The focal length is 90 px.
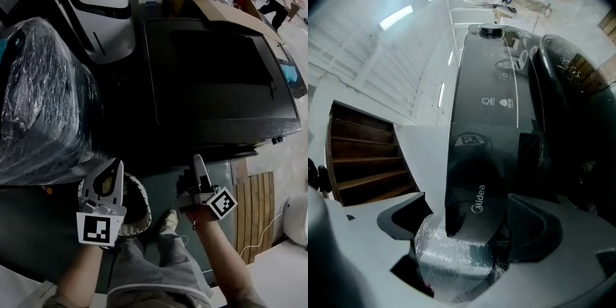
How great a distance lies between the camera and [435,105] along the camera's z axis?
3.456 m

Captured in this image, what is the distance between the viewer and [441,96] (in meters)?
3.209

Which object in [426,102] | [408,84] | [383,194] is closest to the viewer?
[383,194]

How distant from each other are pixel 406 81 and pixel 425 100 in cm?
97.6

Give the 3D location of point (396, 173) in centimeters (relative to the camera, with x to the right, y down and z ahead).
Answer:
(-104.1, 30.5, 127.5)

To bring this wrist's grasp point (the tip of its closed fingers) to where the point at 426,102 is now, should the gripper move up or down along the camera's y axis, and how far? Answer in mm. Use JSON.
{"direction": "up", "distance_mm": 1788}

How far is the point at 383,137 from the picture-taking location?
4.298 feet

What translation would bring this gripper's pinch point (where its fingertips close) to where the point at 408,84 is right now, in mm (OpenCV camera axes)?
(-1400, -1842, 1746)

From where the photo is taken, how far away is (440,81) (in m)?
3.391

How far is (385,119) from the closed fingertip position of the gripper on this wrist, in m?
1.911

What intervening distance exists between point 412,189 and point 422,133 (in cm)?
101.6

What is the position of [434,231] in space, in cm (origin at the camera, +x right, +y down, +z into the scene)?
(-14.7, 41.2, 39.5)

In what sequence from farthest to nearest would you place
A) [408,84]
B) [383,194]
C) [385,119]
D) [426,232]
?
[408,84] → [385,119] → [383,194] → [426,232]

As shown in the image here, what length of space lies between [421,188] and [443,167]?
579 mm

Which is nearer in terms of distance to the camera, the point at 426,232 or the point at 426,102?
the point at 426,232

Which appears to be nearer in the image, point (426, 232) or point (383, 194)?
point (426, 232)

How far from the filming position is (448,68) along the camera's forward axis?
12.317 ft

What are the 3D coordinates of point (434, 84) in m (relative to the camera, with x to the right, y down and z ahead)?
(-1.093, -2.752, 2.994)

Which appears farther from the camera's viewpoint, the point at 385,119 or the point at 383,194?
the point at 385,119

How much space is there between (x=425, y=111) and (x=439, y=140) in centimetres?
189.4

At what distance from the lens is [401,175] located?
132.7 cm

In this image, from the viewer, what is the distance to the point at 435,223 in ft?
1.517

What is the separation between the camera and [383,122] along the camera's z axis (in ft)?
4.587

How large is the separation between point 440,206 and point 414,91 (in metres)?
2.971

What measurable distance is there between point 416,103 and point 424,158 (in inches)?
71.50

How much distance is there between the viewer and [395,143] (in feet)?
5.057
